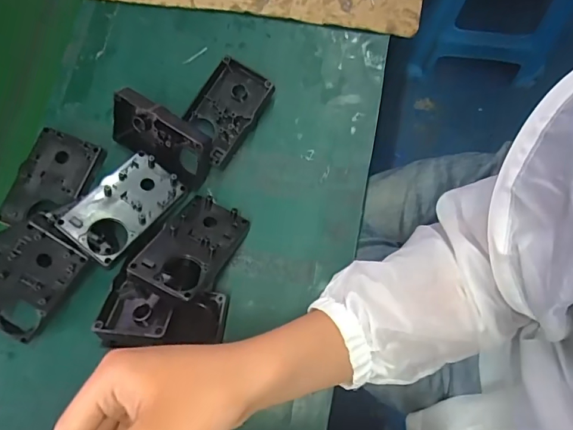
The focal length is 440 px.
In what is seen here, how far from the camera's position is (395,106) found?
4.129 feet

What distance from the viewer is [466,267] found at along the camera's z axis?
383mm

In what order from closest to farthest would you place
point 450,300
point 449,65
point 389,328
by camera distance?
point 389,328 < point 450,300 < point 449,65

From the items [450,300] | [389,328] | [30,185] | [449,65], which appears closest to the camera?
[389,328]

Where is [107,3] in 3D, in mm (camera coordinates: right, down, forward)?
(-201, -239, 496)

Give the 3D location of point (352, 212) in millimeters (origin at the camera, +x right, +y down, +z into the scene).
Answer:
(66, -3, 436)

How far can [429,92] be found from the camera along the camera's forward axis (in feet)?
4.16

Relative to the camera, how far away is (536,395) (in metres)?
0.35

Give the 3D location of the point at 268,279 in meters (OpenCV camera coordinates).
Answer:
(-0.017, 0.061, 0.428)

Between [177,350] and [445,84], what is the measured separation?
3.917ft

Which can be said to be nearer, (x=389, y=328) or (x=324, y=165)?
(x=389, y=328)

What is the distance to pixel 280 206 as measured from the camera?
437 mm

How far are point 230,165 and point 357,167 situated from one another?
12.9cm

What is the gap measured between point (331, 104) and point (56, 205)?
286mm

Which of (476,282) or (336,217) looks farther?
(336,217)

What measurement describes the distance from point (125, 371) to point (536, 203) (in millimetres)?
296

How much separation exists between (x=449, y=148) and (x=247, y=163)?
104.4 centimetres

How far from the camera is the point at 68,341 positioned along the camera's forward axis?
423mm

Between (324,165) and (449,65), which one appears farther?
(449,65)

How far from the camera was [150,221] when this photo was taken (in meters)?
0.41

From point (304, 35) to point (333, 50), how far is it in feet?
0.12

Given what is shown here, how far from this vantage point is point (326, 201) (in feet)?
1.43

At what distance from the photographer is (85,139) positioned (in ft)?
1.53
